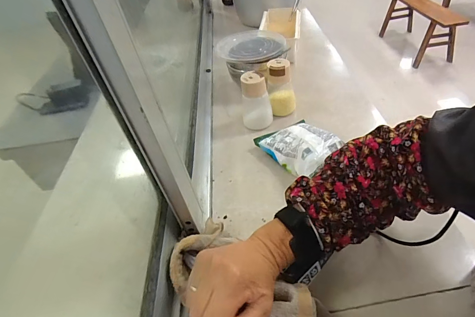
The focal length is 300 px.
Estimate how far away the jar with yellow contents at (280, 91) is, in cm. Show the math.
Edge pixels: (276, 58), (285, 117)
Physical size ≈ 12.2 cm
Size in the image = √((285 − 276)² + (117 − 58)²) = 60 px
Distance from the camera = focal length × physical size ÷ size in the image = 300 × 12.2 ÷ 60 = 61.0 cm
